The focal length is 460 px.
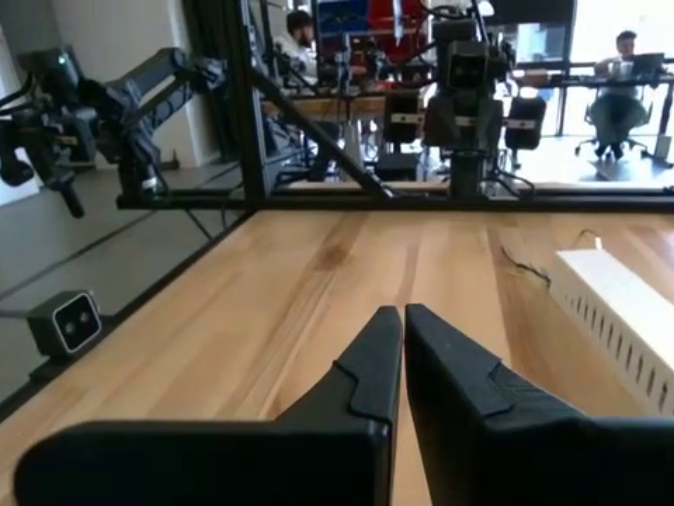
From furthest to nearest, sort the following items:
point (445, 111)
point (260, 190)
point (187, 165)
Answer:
point (187, 165)
point (260, 190)
point (445, 111)

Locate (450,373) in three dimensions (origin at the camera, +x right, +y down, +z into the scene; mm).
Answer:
(18, 19, 70)

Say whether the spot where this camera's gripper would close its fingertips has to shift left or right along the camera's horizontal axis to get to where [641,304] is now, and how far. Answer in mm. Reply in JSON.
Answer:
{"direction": "right", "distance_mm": 226}

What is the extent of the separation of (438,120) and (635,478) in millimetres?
560

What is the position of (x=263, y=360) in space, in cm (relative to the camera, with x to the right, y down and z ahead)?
(-6.8, 9.9, 42.9)

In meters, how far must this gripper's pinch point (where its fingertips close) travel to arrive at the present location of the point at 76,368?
0.432

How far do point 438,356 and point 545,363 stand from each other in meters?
0.349

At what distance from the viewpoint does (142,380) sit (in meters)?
0.419

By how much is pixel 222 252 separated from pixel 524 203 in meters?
0.493

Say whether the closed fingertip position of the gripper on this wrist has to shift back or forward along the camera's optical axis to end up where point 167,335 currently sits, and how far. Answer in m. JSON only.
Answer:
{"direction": "forward", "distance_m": 0.380}

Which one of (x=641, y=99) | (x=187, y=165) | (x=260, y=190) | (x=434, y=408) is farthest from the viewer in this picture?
(x=187, y=165)

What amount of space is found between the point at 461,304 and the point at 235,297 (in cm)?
26.4

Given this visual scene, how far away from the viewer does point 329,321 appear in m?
0.484

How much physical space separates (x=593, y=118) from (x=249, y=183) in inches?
156.54

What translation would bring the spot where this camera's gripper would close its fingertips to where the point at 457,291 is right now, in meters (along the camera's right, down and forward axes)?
(0.119, 0.026, 0.409)

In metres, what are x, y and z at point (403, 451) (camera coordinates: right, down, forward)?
(0.048, 0.141, 0.320)

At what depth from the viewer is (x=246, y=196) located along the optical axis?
2.758 feet

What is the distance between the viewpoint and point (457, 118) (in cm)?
55.0

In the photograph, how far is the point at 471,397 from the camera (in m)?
0.063

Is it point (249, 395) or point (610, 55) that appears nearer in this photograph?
point (249, 395)

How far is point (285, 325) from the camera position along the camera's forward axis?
48.3cm

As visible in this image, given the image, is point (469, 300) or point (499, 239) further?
point (499, 239)

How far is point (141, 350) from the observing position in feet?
1.524

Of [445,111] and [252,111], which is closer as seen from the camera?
[445,111]

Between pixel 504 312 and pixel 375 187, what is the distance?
39.5 centimetres

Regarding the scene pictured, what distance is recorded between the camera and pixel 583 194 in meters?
0.773

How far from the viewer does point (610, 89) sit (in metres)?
3.728
